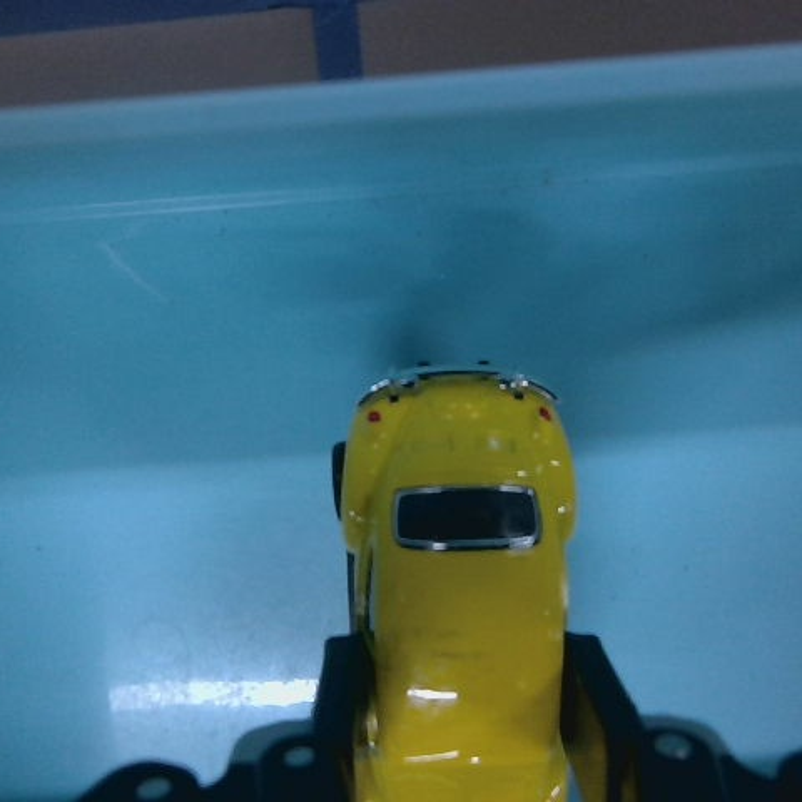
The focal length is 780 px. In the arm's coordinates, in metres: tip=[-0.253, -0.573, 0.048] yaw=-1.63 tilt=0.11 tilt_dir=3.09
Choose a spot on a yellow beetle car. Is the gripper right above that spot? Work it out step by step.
Yellow beetle car: pixel (455, 480)
Spot straight below the gripper: (461, 680)
Gap right in the picture ~ -0.002 m
Gap up in the picture ~ 0.046 m
Picture right, in the arm's axes = (cos(yaw), sin(yaw)) = (cos(-1.63), sin(-1.63)) = (-0.059, -0.998)
Picture up, in the arm's axes = (-sin(yaw), cos(yaw)) = (0.998, -0.059)
Move = gap right * picture right + gap up * picture up = -0.002 * (-0.059, -0.998) + 0.046 * (0.998, -0.059) = (0.046, -0.001) m
Target = tip + move = (-0.253, -0.573) + (0.046, -0.001) = (-0.207, -0.574) m
Length of the move = sqrt(0.046**2 + (-0.001)**2) = 0.046 m
Lined up (within 0.02 m)? 0.046 >= 0.02, so no
